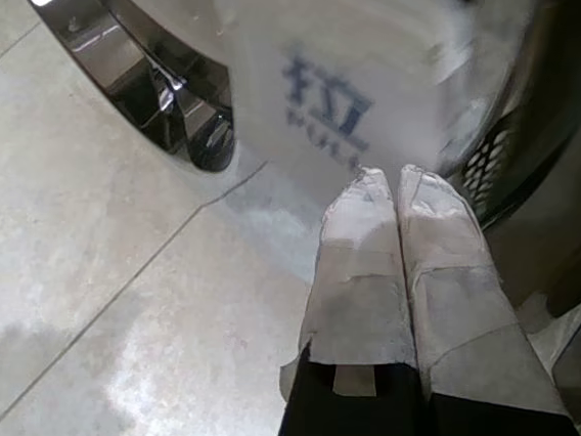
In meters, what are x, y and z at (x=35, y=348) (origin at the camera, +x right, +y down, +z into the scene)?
(-0.268, 0.138, 0.727)

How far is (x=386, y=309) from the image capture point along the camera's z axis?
0.323 feet

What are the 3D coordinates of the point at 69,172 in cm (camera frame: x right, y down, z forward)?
(-25.7, -5.4, 80.0)

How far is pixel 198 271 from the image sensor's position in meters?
0.743

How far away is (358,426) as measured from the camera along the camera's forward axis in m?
0.079

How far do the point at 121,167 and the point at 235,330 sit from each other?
24.0 centimetres

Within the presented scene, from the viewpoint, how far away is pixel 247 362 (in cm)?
70.4

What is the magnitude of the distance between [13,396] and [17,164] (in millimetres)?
270

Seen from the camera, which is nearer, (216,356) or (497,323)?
(497,323)

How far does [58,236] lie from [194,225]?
0.503ft

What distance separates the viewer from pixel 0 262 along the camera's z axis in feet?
2.514

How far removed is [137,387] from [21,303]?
162 millimetres

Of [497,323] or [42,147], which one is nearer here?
[497,323]

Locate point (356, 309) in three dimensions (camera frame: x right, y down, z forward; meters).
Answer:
(0.010, 0.014, 0.099)

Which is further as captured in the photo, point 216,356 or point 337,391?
point 216,356

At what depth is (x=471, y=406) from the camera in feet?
0.262

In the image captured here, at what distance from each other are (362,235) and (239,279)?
62.8cm

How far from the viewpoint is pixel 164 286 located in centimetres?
74.0

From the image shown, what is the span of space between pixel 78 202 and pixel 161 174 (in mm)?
98

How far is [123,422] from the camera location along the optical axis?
692 mm

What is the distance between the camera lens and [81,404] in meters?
0.702
